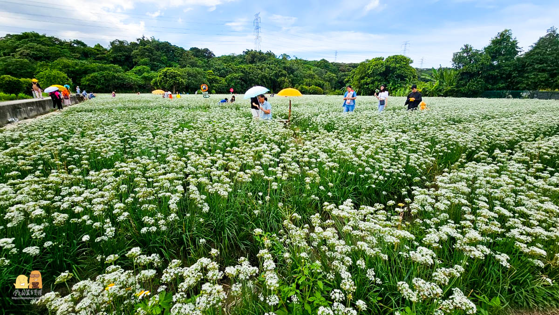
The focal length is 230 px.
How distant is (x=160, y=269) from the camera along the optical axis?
339 centimetres

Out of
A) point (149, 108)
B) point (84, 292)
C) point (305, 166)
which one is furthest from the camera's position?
point (149, 108)

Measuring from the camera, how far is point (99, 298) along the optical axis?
2.20 metres

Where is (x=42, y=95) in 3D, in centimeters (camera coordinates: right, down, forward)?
(-2625, -688, 2517)

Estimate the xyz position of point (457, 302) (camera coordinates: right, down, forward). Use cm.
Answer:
(164, 134, 210)

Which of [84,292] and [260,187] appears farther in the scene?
[260,187]

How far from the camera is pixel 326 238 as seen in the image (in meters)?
3.08

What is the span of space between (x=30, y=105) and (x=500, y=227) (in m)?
23.9

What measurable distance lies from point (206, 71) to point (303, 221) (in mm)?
80892

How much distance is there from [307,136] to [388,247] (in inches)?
248

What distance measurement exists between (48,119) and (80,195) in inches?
413

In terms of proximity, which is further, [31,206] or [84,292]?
[31,206]

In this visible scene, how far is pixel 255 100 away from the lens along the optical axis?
11.2m

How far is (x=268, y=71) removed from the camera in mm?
74312

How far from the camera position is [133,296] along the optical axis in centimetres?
244

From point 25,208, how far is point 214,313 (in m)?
3.27

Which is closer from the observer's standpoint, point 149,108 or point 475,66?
point 149,108

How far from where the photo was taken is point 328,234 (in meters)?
2.92

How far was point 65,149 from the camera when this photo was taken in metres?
6.73

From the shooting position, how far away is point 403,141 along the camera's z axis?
7805mm

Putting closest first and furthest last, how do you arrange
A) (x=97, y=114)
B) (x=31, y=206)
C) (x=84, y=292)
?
(x=84, y=292) < (x=31, y=206) < (x=97, y=114)

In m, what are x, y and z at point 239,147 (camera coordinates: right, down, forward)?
(-1.29, -0.31, 7.29)

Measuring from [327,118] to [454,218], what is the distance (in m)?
9.62
